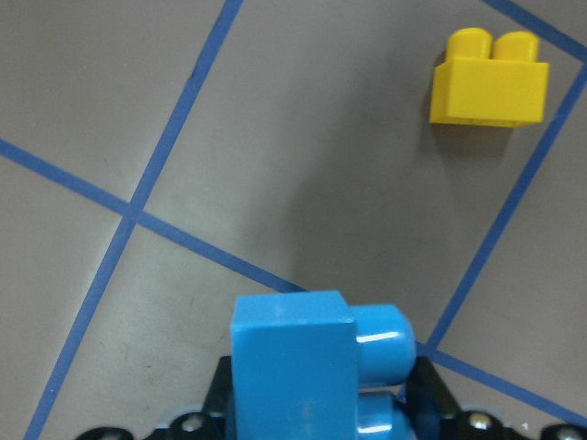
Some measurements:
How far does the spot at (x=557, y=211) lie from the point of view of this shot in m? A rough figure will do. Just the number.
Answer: 0.32
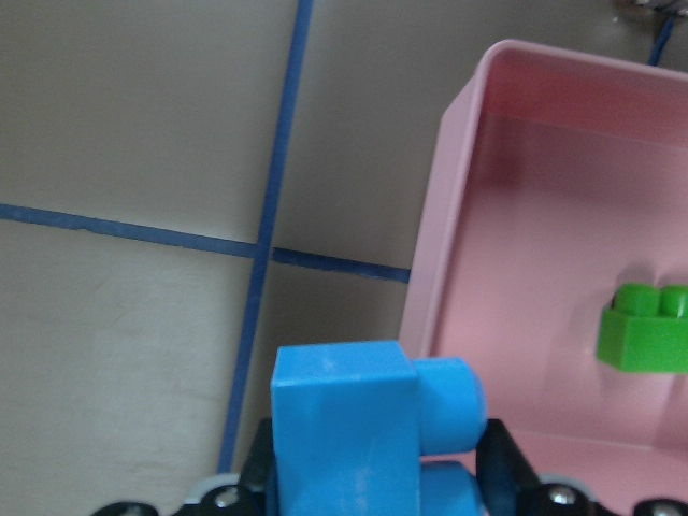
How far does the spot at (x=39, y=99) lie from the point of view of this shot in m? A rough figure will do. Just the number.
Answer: 0.33
